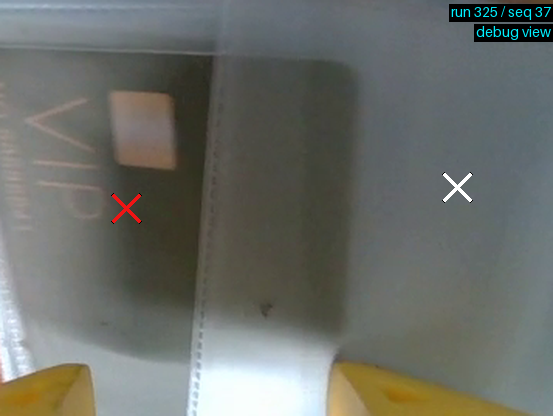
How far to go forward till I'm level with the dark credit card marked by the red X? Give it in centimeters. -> About 0.9 centimetres, forward only.
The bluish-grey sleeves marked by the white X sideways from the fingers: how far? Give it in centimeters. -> That's 3.1 centimetres to the right.
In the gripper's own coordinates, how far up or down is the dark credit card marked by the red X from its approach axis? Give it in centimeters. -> About 2.7 centimetres up.
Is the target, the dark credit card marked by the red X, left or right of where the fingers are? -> I'd say left.
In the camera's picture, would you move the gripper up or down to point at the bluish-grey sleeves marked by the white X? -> Up.
